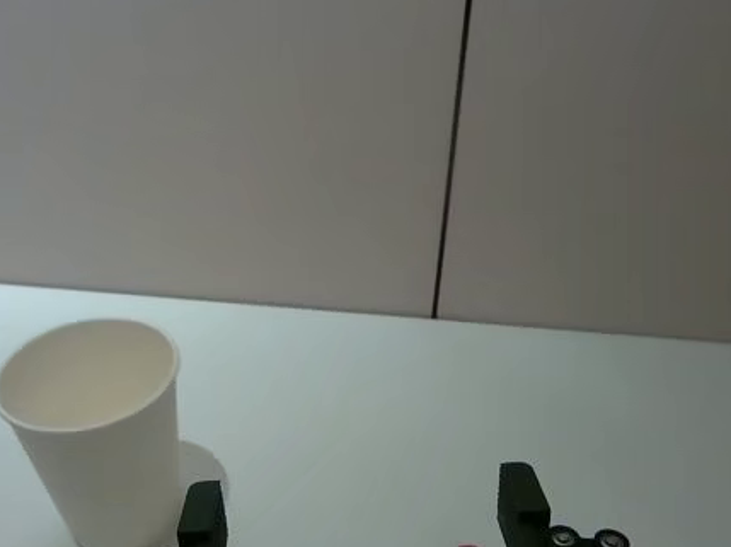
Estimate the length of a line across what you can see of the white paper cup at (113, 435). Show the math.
Real size ~ 7.7 cm
Edge pixels: (40, 478), (175, 399)
Apparent size = sqrt((175 - 40)**2 + (478 - 399)**2) = 156 px
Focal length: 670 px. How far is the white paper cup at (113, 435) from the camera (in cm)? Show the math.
Depth = focal length * real size / apparent size = 670 * 7.7 / 156 = 33.1 cm
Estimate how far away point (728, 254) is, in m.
0.485
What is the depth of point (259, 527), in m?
0.415
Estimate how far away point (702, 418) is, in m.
0.497
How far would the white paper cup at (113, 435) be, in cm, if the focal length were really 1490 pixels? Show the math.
Depth = focal length * real size / apparent size = 1490 * 7.7 / 156 = 73.5 cm
